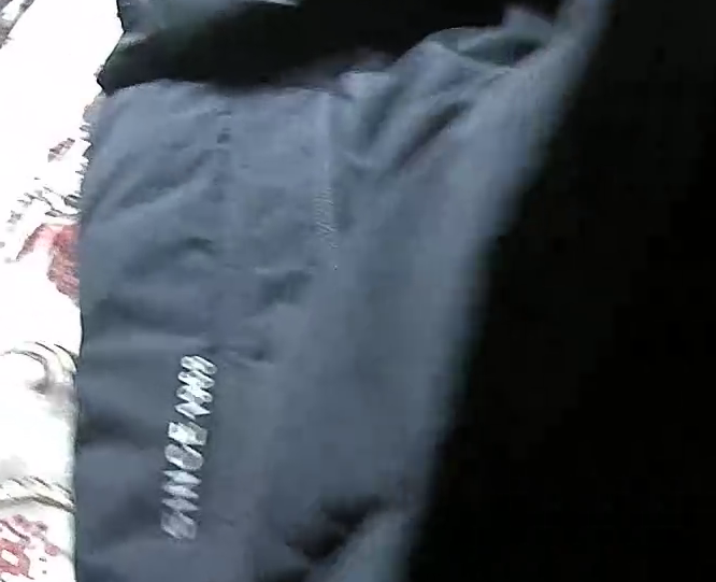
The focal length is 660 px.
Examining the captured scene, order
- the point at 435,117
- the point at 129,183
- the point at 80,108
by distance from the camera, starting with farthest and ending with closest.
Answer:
the point at 80,108, the point at 129,183, the point at 435,117

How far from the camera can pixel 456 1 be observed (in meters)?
0.265

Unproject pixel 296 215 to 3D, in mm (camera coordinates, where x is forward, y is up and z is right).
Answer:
(226, 26, -21)

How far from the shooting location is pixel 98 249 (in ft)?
0.848

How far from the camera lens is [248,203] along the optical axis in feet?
0.783

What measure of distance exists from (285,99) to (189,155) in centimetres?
4.6

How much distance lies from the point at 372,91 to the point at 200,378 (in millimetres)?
129

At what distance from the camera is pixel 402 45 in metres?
0.271

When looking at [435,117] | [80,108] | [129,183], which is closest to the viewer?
[435,117]

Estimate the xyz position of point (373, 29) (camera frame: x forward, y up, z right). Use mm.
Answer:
(277, 116, 8)

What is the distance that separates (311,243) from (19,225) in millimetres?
205

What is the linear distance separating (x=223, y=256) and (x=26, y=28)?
0.517 m

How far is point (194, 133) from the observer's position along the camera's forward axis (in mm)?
274

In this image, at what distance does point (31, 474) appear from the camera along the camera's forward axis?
23.9 cm

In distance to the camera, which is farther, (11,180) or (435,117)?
(11,180)

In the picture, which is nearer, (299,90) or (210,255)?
(210,255)

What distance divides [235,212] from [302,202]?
0.088 ft

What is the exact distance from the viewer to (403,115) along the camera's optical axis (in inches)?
9.21

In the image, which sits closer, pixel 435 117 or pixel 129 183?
pixel 435 117

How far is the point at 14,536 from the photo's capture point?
0.226 meters

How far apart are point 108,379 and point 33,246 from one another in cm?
12.4

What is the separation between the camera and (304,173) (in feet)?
0.777

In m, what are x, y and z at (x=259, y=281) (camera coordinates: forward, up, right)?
(0.218, 0.004, -0.032)
